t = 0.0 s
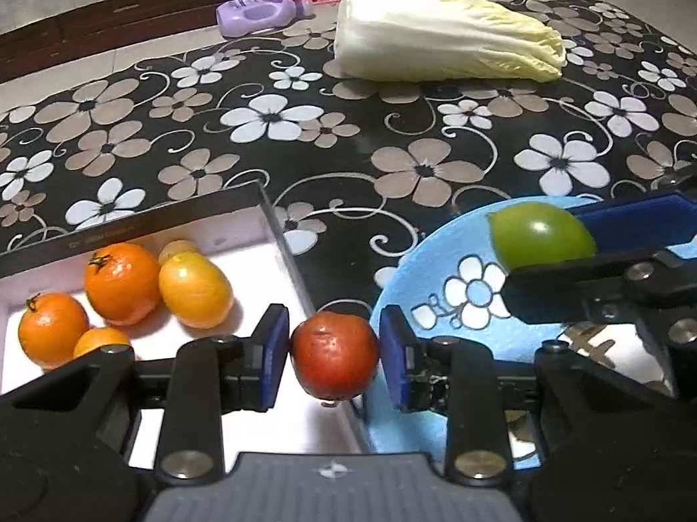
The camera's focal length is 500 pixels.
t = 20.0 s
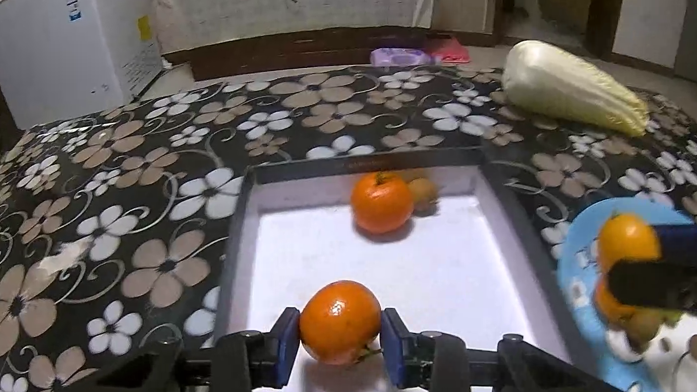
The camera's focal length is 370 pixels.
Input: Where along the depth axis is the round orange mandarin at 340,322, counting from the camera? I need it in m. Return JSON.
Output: {"result_m": 0.142}
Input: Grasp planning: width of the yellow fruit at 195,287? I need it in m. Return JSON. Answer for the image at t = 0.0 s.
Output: {"result_m": 0.040}
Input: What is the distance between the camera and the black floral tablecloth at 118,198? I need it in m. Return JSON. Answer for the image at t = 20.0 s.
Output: {"result_m": 0.312}
